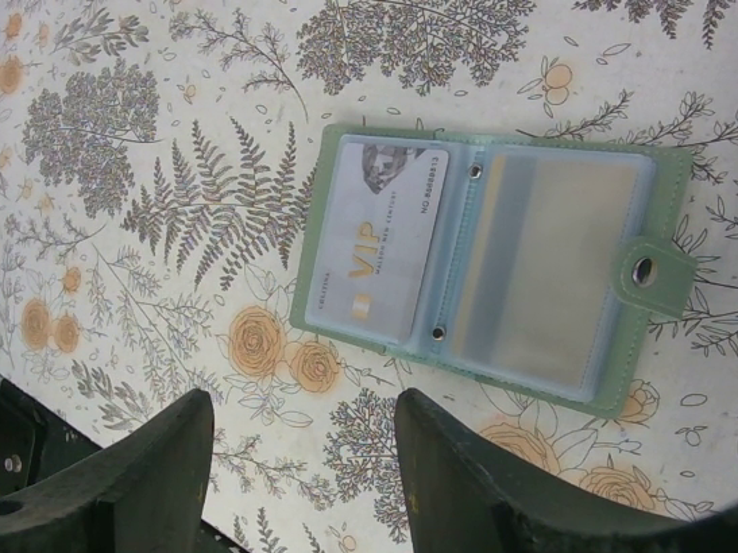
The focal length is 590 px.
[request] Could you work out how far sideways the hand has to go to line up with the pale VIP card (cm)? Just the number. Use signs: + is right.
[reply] 3.6
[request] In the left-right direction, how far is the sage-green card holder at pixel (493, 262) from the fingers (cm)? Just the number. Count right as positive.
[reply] 7.8
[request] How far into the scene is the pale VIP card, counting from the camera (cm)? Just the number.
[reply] 26.9
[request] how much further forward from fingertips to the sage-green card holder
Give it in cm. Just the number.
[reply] 9.5
